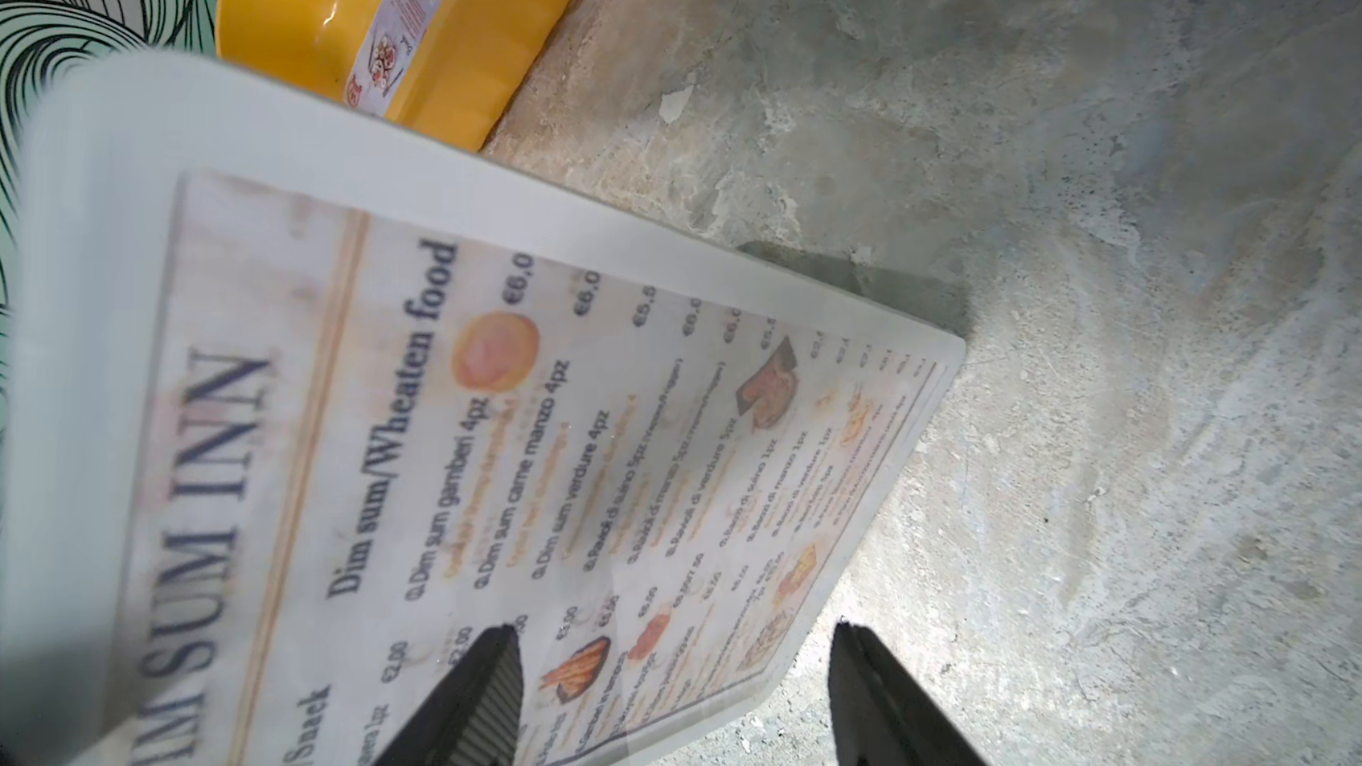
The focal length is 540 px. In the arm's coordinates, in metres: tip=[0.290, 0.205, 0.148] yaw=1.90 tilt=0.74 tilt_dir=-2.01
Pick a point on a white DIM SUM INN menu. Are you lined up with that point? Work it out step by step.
White DIM SUM INN menu: at (458, 433)
Where the gripper would land if lowered vertically: (843, 515)
Offset right in the image ≈ -0.025 m
Offset up in the image ≈ 0.037 m
Image right, in the arm's axes = (cos(yaw), sin(yaw)) = (cos(1.90), sin(1.90)) = (-0.323, 0.946)
Image up, in the arm's axes = (-sin(yaw), cos(yaw)) = (-0.946, -0.323)
Move = offset right × image right + offset up × image up = -0.025 × (-0.323, 0.946) + 0.037 × (-0.946, -0.323) = (-0.027, -0.036) m
Goal = tip + move = (0.290, 0.205) + (-0.027, -0.036) = (0.263, 0.169) m
Length of the move = √((-0.027)² + (-0.036)²) = 0.045 m
Lined up (within 0.02 m)? 0.045 ≥ 0.02, so no
